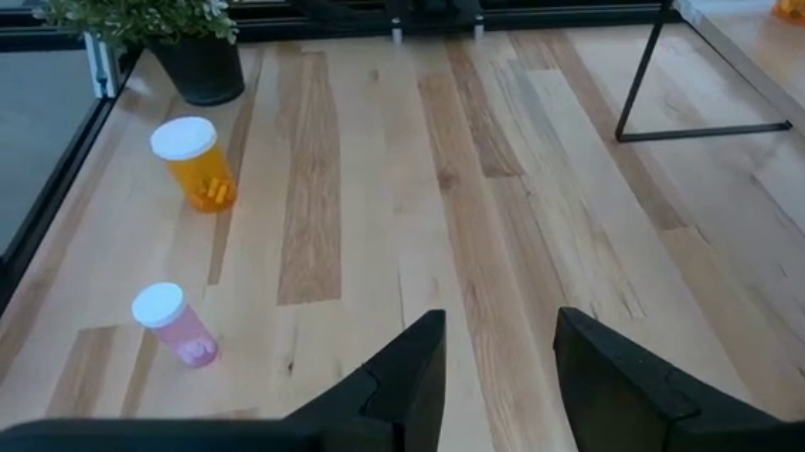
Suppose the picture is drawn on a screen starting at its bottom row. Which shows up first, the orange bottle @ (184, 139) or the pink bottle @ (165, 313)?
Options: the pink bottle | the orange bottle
the pink bottle
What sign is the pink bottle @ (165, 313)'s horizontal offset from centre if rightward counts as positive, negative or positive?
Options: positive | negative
negative
